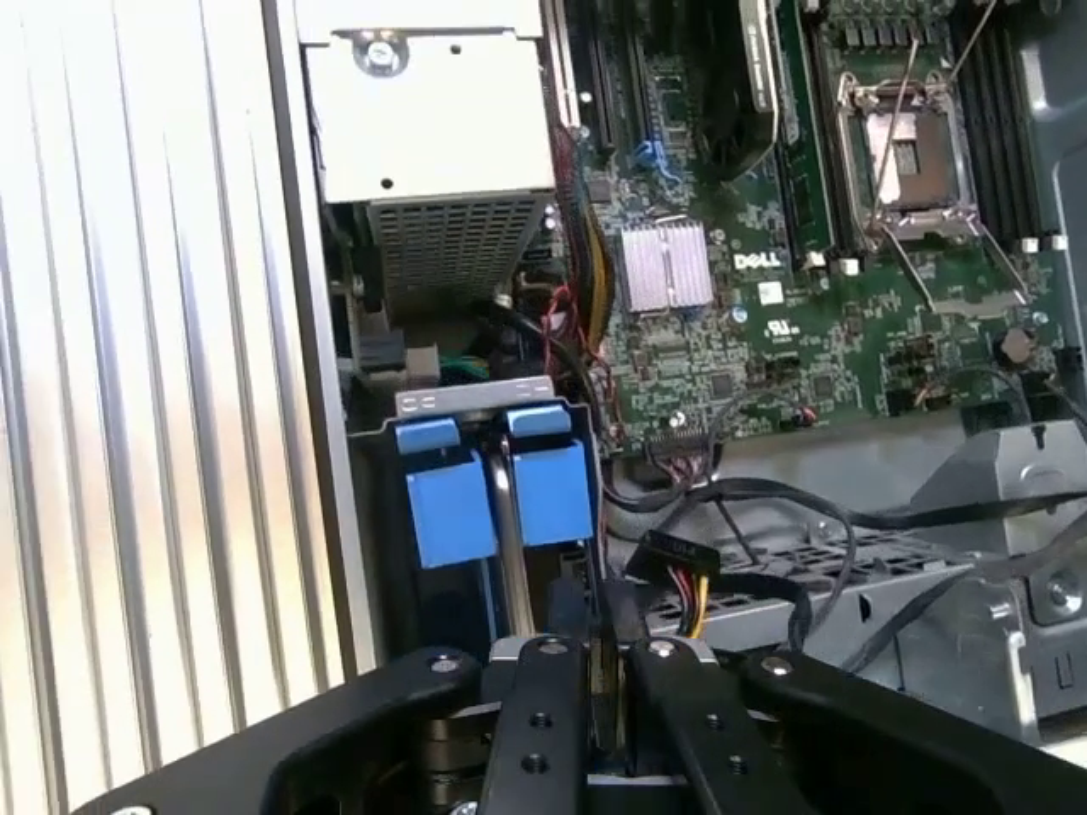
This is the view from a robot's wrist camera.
**Is the strip of image to the left of the motherboard at pixel <824, 245> narrower than the strip to its right?**
No.

**Were the motherboard at pixel <824, 245> exchanged with an item placed at the very middle of the picture, in which direction, right or left, would the motherboard at pixel <824, 245> be carried?**
Left.

